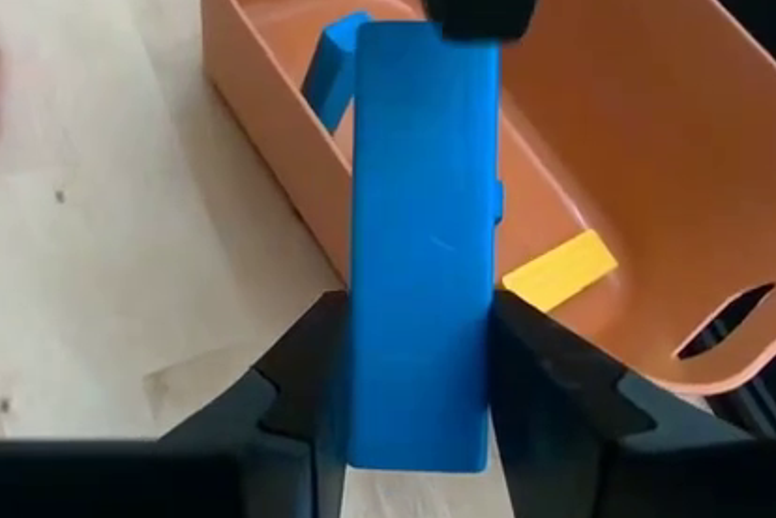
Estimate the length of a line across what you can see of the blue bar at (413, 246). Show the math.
True size ≈ 2.4 cm
Edges: (351, 245), (493, 248)
Size in pixels = √((493 − 351)² + (248 − 245)²) = 142 px
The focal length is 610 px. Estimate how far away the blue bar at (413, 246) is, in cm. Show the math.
Distance = focal length × true size ÷ size in pixels = 610 × 2.4 ÷ 142 = 10.3 cm
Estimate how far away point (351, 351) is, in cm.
9.7
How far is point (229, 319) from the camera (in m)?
0.248
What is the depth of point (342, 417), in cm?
8.3
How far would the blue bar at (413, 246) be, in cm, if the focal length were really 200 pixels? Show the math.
Distance = focal length × true size ÷ size in pixels = 200 × 2.4 ÷ 142 = 3.4 cm
